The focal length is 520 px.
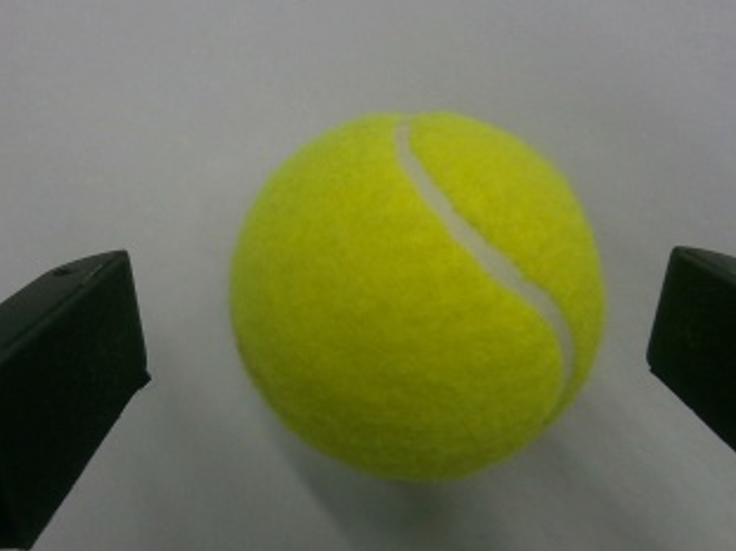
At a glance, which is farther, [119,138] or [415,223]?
[119,138]

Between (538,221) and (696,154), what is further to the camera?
(696,154)

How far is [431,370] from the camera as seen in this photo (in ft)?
0.225

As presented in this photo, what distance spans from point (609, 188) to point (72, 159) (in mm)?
148

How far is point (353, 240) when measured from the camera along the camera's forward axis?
7.0 cm

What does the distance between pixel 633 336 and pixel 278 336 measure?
9.5 centimetres

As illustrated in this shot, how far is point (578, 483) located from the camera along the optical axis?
0.395ft

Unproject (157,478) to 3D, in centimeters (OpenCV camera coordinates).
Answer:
(-5.1, 4.9, 12.2)

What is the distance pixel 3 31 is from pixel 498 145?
160mm

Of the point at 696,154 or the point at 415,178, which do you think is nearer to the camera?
the point at 415,178

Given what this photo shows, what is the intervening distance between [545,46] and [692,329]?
0.331ft

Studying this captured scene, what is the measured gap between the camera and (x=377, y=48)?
150 mm

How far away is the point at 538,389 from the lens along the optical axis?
0.241ft

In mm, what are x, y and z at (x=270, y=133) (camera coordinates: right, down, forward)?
(-27, -40, 144)

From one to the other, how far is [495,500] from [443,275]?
0.076 m

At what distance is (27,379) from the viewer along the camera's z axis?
0.061 m

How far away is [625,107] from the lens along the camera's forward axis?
0.471 ft

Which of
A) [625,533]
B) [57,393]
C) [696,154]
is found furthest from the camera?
[696,154]

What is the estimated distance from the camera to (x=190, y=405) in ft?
0.415

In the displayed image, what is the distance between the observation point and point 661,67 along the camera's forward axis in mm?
146

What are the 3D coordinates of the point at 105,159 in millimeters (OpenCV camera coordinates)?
(-74, -33, 143)

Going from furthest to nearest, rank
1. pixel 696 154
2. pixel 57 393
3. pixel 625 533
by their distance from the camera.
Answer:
pixel 696 154
pixel 625 533
pixel 57 393

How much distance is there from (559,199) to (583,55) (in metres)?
0.093
